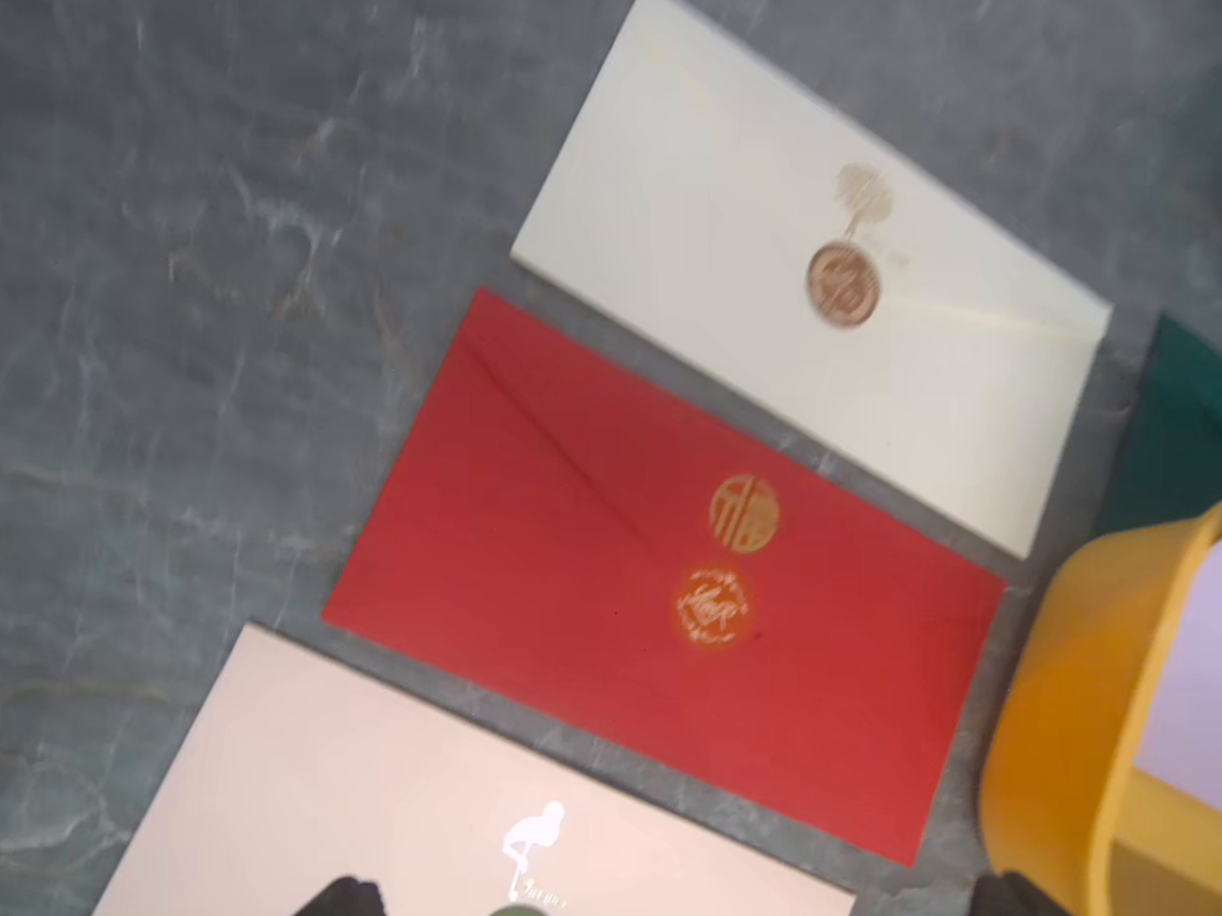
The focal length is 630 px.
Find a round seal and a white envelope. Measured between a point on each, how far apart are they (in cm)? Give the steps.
Round seal: pixel (840, 277), depth ~ 23.8 cm
White envelope: pixel (708, 175), depth ~ 22.7 cm
Gap in the image plane ~ 5.8 cm
Depth gap = 23.8 - 22.7 = 1.1 cm
Total distance = sqrt(gap in the image plane**2 + depth gap**2) = sqrt(5.8**2 + 1.1**2) = 5.9 cm
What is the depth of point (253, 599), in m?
0.189
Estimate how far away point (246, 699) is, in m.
0.187
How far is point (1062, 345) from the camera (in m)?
0.260
